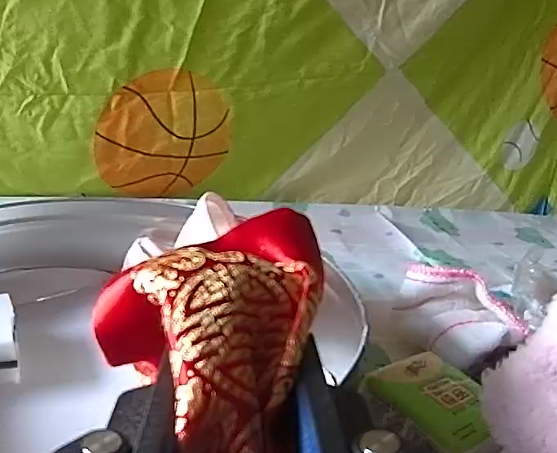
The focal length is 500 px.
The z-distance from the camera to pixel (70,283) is 32.8 cm.
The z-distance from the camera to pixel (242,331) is 10.0 cm.
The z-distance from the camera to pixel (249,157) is 55.0 cm.
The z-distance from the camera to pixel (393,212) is 58.2 cm.
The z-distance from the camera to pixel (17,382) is 22.4 cm.
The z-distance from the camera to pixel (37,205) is 31.5 cm.
